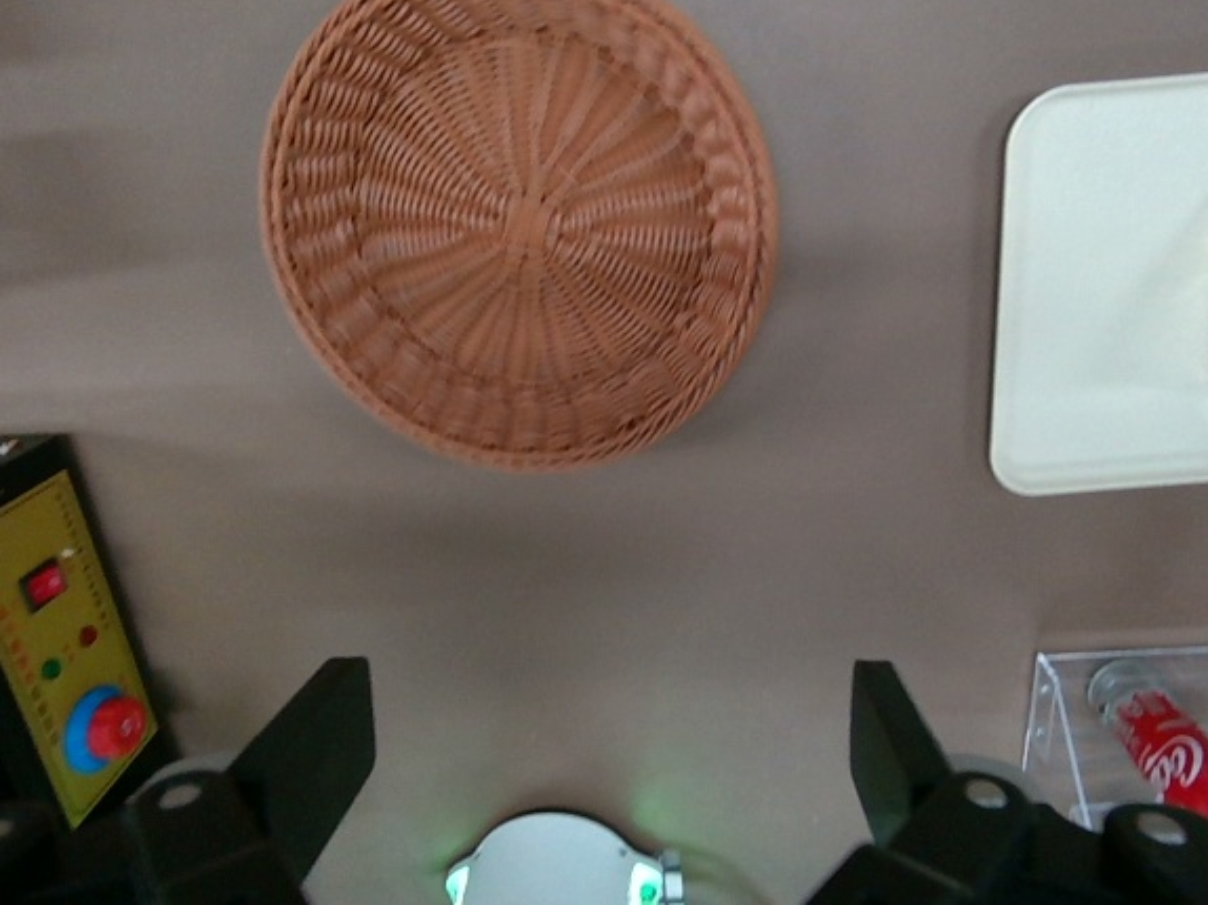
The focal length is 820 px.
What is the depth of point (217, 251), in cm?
52.2
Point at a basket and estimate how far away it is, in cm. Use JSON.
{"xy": [520, 207], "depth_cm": 49.7}
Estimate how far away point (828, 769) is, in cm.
67.2
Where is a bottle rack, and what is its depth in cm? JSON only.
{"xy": [1188, 737], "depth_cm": 54.0}
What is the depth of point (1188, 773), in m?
0.52
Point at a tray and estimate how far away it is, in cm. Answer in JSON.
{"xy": [1095, 295], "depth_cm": 52.3}
